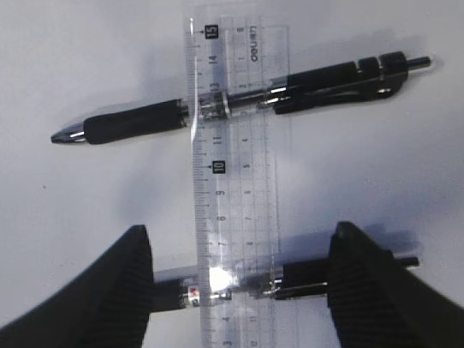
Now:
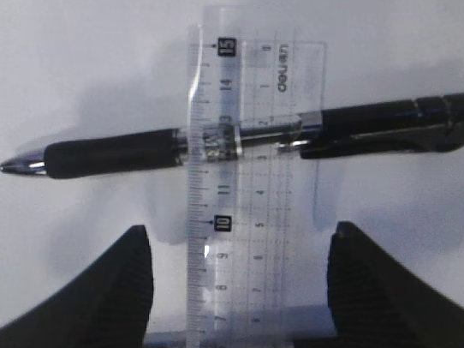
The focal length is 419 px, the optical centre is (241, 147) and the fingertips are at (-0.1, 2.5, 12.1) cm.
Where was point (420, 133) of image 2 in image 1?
[362, 86]
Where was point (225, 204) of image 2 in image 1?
[219, 151]
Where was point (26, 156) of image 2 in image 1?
[68, 129]
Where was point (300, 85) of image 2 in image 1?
[268, 56]
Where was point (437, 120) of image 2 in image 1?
[373, 75]
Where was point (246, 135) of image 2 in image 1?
[232, 99]
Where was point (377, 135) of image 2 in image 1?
[330, 90]
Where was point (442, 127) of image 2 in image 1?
[377, 79]
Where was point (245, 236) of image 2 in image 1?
[236, 175]
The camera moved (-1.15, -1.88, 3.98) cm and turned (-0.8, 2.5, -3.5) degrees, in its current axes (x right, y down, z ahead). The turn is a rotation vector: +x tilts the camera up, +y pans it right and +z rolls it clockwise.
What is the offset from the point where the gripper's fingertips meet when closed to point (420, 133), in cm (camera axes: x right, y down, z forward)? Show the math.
Same point in image 1: (362, 86)
Lens distortion: small
Corrected for the turn = (362, 86) rotated by (0.8, -2.5, 3.5) degrees = (346, 88)
Disparity in x = 346 - 420 = -74 px
Pixels from centre = 346 - 241 = 105 px
Depth = (focal length · move right - pixels from centre · move ahead) / disparity = (419 · (-1.15) - 105 · 3.98) / (-74) = (-481.85 - 417.9) / (-74) = -899.75 / (-74) = 12.2 cm
Right of the camera = (x - centre x) · depth / focal length = (420 - 241) · 12.2 / 419 = 5.2 cm
Down from the camera = (y - centre y) · depth / focal length = (133 - 147) · 12.2 / 419 = -0.4 cm
Offset = (right, down, depth) - fingertips = (5.2, -0.4, 12.2) - (-0.1, 2.5, 12.1) = (5.3, -2.9, 0.1) cm
Between the fingers? no
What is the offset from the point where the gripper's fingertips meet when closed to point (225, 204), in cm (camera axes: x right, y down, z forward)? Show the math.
Same point in image 1: (219, 151)
Lens distortion: small
Corrected for the turn = (219, 151) rotated by (0.8, -2.5, 3.5) degrees = (201, 143)
Disparity in y = 143 - 204 = -61 px
Pixels from centre = 143 - 147 = -4 px
Depth = (focal length · move down - pixels from centre · move ahead) / disparity = (419 · (-1.88) - (-4) · 3.98) / (-61) = (-787.72 - (-15.92)) / (-61) = -771.8 / (-61) = 12.7 cm
Right of the camera = (x - centre x) · depth / focal length = (225 - 241) · 12.7 / 419 = -0.5 cm
Down from the camera = (y - centre y) · depth / focal length = (204 - 147) · 12.7 / 419 = 1.7 cm
Offset = (right, down, depth) - fingertips = (-0.5, 1.7, 12.7) - (-0.1, 2.5, 12.1) = (-0.4, -0.8, 0.6) cm
Between the fingers? maybe
